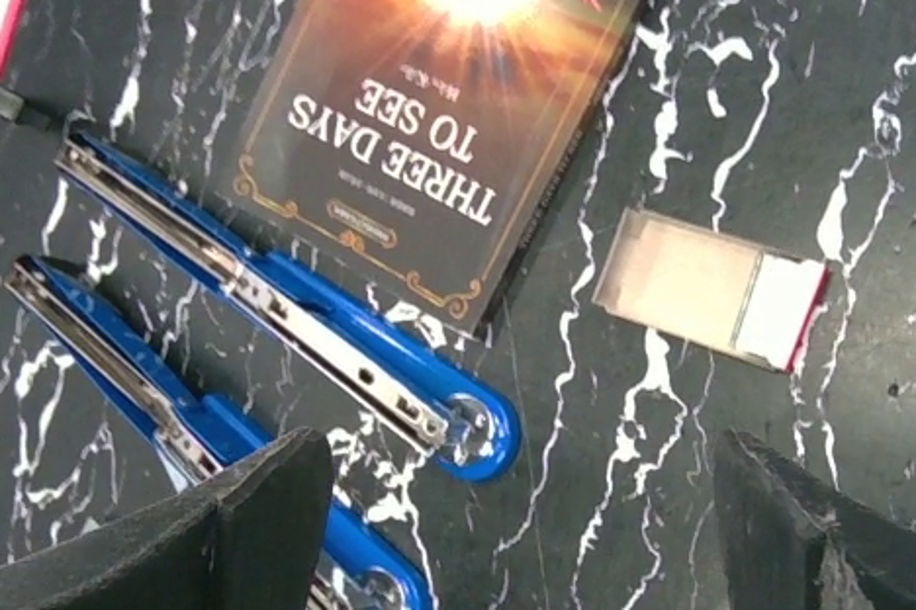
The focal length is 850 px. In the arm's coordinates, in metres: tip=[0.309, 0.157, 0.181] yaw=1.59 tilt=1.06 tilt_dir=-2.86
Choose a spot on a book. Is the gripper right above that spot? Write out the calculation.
Book: pixel (458, 34)
Spot straight below the gripper: (737, 450)
Gap right in the image ≈ -0.106 m
Gap up in the image ≈ 0.173 m
Image right, in the arm's axes = (cos(yaw), sin(yaw)) = (cos(1.59), sin(1.59)) = (-0.019, 1.000)
Image up, in the arm's axes = (-sin(yaw), cos(yaw)) = (-1.000, -0.019)
Move = gap right × image right + gap up × image up = -0.106 × (-0.019, 1.000) + 0.173 × (-1.000, -0.019) = (-0.171, -0.109) m
Goal = tip + move = (0.309, 0.157) + (-0.171, -0.109) = (0.138, 0.048) m
Length of the move = √((-0.171)² + (-0.109)²) = 0.203 m
Lined up (within 0.02 m)? 0.203 ≥ 0.02, so no
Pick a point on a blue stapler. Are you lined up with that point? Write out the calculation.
Blue stapler: pixel (453, 417)
Spot straight below the gripper: (737, 450)
Gap right in the image ≈ -0.101 m
Gap up in the image ≈ 0.014 m
Image right, in the arm's axes = (cos(yaw), sin(yaw)) = (cos(1.59), sin(1.59)) = (-0.019, 1.000)
Image up, in the arm's axes = (-sin(yaw), cos(yaw)) = (-1.000, -0.019)
Move = gap right × image right + gap up × image up = -0.101 × (-0.019, 1.000) + 0.014 × (-1.000, -0.019) = (-0.012, -0.101) m
Goal = tip + move = (0.309, 0.157) + (-0.012, -0.101) = (0.297, 0.056) m
Length of the move = √((-0.012)² + (-0.101)²) = 0.102 m
Lined up (within 0.02 m)? 0.102 ≥ 0.02, so no
